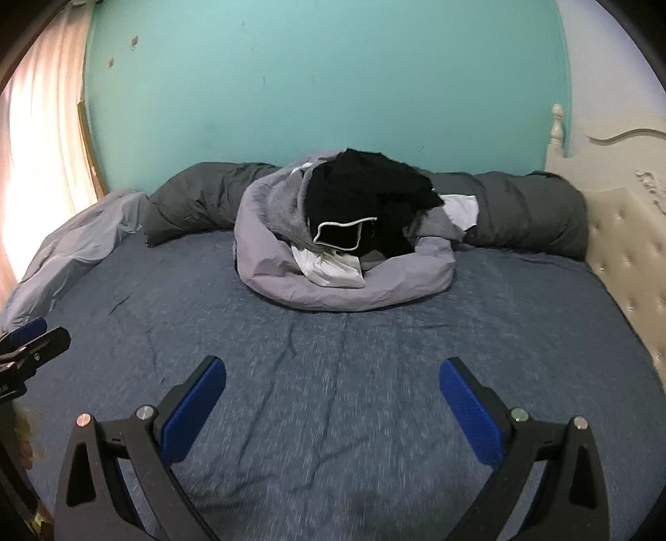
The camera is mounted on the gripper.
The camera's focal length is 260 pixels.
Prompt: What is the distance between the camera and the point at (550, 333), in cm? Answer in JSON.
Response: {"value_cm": 41.0}

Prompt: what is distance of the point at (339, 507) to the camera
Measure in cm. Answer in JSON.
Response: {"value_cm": 24.3}

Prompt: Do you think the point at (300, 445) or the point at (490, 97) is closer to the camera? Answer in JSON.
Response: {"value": "point at (300, 445)"}

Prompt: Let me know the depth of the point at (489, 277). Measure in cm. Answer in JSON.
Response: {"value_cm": 58.6}

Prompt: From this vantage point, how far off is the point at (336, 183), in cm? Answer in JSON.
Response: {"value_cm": 52.0}

